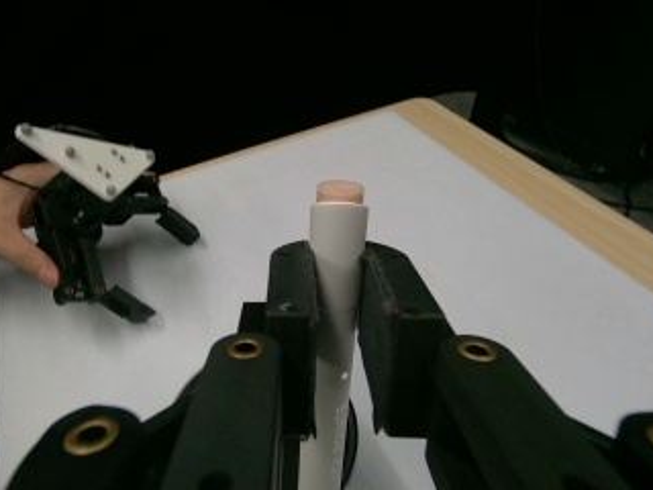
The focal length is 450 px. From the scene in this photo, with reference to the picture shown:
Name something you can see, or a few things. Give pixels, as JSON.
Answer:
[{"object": "pen", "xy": [339, 233]}]

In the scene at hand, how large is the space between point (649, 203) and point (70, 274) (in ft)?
6.065

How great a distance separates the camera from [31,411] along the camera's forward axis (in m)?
0.303

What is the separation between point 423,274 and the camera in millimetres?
396

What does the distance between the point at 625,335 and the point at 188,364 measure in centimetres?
33.4

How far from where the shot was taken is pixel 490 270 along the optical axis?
40.1 cm

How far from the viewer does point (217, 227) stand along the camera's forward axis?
0.438m

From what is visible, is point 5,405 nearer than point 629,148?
Yes

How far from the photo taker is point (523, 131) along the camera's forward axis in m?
1.565

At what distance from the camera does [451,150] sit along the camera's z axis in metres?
0.543

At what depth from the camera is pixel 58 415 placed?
0.992 ft

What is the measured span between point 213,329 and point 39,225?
0.513 ft

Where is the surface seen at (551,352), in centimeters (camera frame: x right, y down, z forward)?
(16.8, 8.0, 34.5)

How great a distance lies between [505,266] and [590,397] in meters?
0.123

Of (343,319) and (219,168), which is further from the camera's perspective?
(219,168)

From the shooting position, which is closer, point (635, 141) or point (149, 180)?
point (149, 180)

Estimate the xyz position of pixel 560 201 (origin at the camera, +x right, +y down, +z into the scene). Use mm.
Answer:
(242, -46, 481)

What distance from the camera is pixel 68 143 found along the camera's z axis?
0.293 metres
